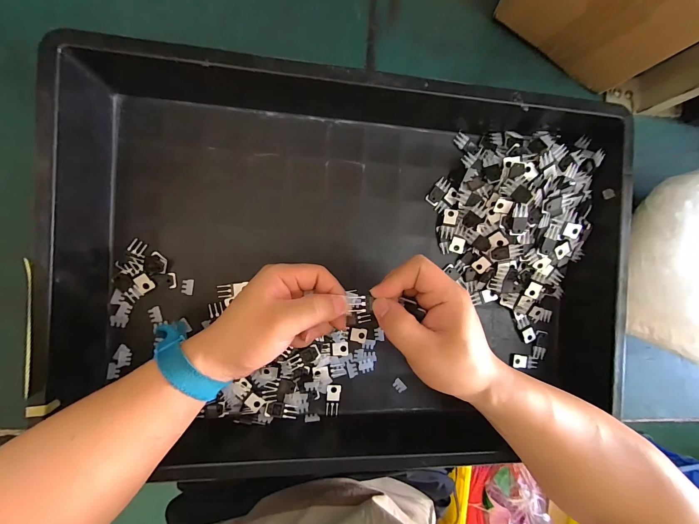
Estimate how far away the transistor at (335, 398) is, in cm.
34.8
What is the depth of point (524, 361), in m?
0.376
